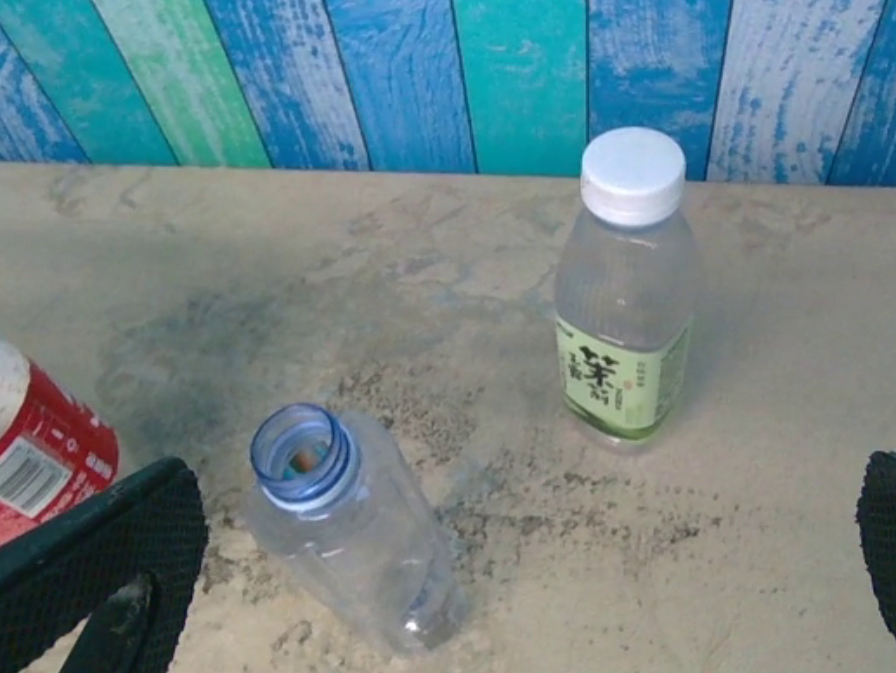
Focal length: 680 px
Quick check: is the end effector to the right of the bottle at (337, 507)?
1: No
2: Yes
2: Yes
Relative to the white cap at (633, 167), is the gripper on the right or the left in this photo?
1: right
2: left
2: left
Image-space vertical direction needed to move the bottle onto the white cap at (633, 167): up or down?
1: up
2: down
1: up
